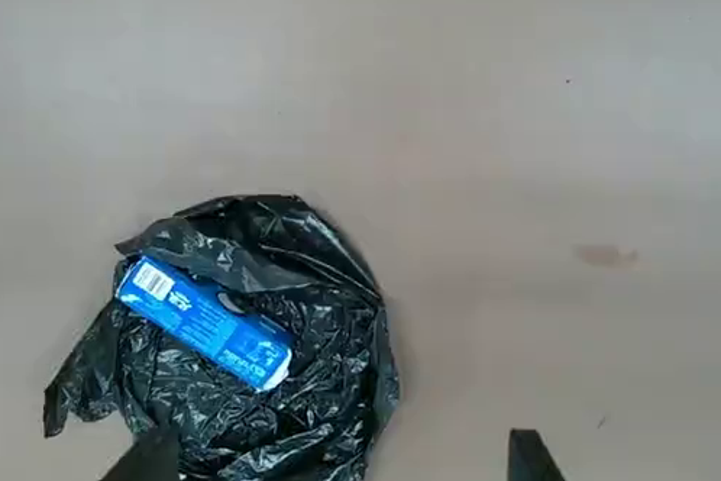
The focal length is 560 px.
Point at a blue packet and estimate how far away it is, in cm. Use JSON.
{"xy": [246, 345], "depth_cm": 57.4}
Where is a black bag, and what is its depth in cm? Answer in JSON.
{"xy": [275, 458], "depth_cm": 63.2}
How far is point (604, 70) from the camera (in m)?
0.575
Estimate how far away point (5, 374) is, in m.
0.639
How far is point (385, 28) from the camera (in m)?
0.562
